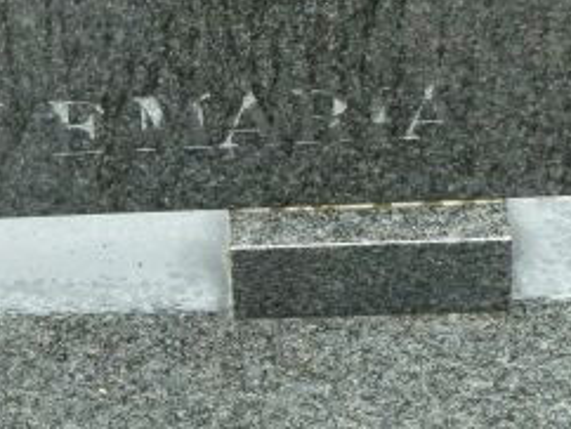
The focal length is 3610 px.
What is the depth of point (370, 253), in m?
2.655
